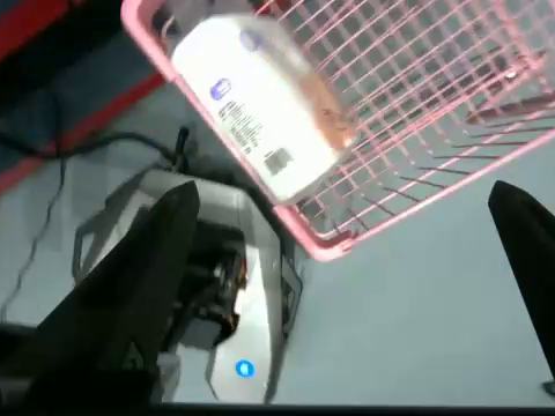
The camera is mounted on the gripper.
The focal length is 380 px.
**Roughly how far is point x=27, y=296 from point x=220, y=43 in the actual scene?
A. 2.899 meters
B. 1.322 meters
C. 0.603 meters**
B. 1.322 meters

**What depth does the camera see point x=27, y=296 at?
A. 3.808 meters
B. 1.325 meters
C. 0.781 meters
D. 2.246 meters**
B. 1.325 meters

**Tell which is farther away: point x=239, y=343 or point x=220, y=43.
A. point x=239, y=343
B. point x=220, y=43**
A. point x=239, y=343

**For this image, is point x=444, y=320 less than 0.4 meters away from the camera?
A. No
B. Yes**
A. No

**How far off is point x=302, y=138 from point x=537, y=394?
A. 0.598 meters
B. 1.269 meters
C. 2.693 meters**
B. 1.269 meters

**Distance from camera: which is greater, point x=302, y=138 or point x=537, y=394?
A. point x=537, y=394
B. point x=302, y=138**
A. point x=537, y=394

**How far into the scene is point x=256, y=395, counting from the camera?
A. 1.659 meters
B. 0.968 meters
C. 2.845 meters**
B. 0.968 meters

